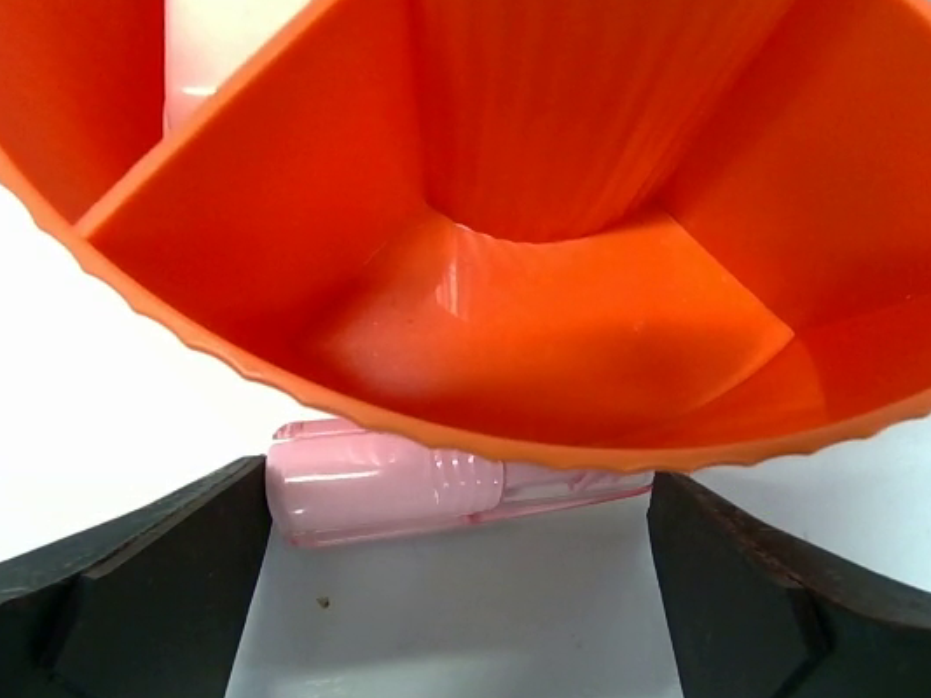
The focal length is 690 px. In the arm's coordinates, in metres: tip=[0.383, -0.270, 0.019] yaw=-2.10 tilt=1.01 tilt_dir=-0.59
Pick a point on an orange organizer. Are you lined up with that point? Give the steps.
Orange organizer: pixel (579, 224)
Where the gripper would land, going straight down: (455, 482)
Error right in the image ~ 0.021 m
Error up in the image ~ 0.046 m
Image right, in the arm's axes = (cos(yaw), sin(yaw)) = (cos(-2.10), sin(-2.10)) = (-0.505, -0.863)
Image up, in the arm's axes = (-sin(yaw), cos(yaw)) = (0.863, -0.505)
Move = error right * image right + error up * image up = 0.021 * (-0.505, -0.863) + 0.046 * (0.863, -0.505) = (0.029, -0.041) m
Goal = tip + move = (0.383, -0.270) + (0.029, -0.041) = (0.412, -0.311) m
Distance to move = sqrt(0.029**2 + (-0.041)**2) = 0.050 m
Lined up (within 0.02 m)? 0.050 >= 0.02, so no
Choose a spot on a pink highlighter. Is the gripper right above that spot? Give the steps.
Pink highlighter: pixel (346, 482)
Where the gripper would land, going straight down: (455, 482)
Error right in the image ~ -0.022 m
Error up in the image ~ 0.000 m
Image right, in the arm's axes = (cos(yaw), sin(yaw)) = (cos(-2.10), sin(-2.10)) = (-0.505, -0.863)
Image up, in the arm's axes = (-sin(yaw), cos(yaw)) = (0.863, -0.505)
Move = error right * image right + error up * image up = -0.022 * (-0.505, -0.863) + 0.000 * (0.863, -0.505) = (0.011, 0.019) m
Goal = tip + move = (0.383, -0.270) + (0.011, 0.019) = (0.394, -0.251) m
Distance to move = sqrt(0.011**2 + 0.019**2) = 0.022 m
Lined up (within 0.02 m)? 0.022 >= 0.02, so no
